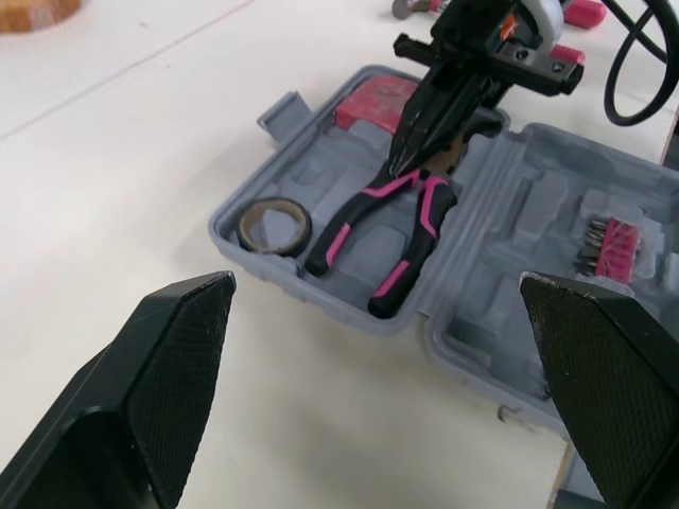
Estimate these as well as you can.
* **the small black tape roll camera distance (centimeters):** 24.8
* **width across the small black tape roll (centimeters):** 4.4
* **the tool case range from camera (centimeters):** 26.8
* **the tool case at 532,186 to the small black tape roll at 253,212 straight line (centimeters):** 17.9
